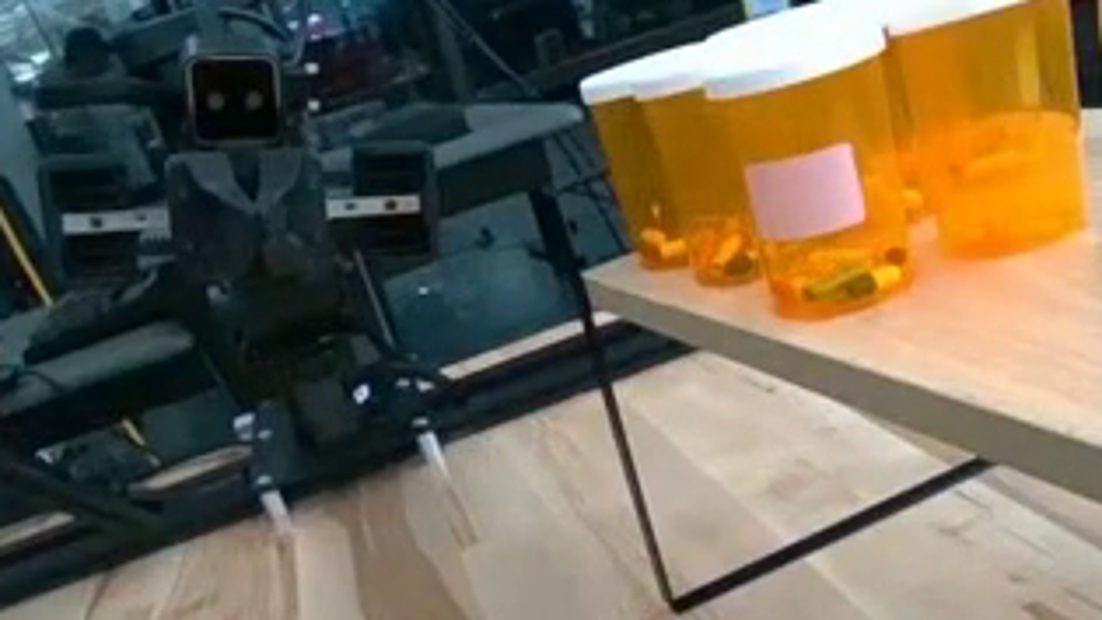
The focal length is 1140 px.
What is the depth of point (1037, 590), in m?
0.410
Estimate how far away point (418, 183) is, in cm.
60.3
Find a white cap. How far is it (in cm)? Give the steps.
Location: (781, 57)
Edge pixels: (709, 74), (873, 25)
Size in pixels = √((873 - 709)² + (74 - 25)²) = 171 px
Actual size ≈ 4.0 cm
Depth = focal length × actual size / size in pixels = 1140 × 4.0 / 171 = 26.7 cm
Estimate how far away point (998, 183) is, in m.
0.287
